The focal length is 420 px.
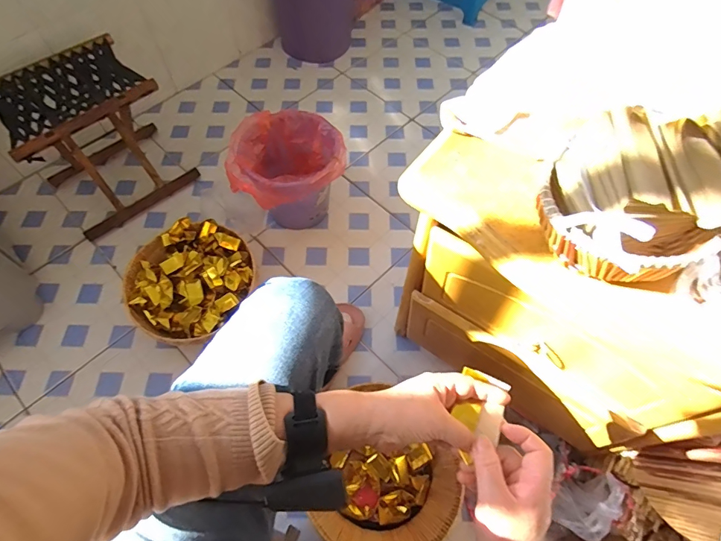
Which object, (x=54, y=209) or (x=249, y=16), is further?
(x=249, y=16)

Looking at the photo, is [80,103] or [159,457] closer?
[159,457]

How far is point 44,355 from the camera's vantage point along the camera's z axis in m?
0.930

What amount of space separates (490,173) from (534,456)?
315 mm

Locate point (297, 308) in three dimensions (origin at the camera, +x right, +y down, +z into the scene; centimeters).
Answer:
(-6.6, 4.0, 43.4)

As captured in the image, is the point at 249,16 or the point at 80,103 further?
the point at 249,16

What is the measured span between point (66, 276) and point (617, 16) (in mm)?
1199

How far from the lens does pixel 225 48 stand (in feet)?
4.518

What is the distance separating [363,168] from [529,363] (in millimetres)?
751

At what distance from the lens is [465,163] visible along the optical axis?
20.45 inches

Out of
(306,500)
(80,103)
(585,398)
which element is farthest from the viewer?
(80,103)

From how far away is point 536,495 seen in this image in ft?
1.207

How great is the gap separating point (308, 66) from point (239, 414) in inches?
52.66

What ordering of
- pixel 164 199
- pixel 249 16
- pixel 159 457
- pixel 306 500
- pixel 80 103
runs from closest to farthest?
pixel 159 457
pixel 306 500
pixel 80 103
pixel 164 199
pixel 249 16

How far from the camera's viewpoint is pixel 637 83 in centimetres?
44.8

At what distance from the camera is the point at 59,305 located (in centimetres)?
97.7

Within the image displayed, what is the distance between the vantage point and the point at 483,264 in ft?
1.762

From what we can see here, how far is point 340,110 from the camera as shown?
131.3 cm

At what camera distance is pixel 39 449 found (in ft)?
0.834

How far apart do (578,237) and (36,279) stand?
1.199 meters

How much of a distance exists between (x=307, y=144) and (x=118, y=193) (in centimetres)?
58.9

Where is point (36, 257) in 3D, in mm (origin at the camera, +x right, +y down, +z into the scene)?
(-831, -33, 1044)

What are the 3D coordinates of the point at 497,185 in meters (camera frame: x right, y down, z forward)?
(0.164, -0.101, 0.506)
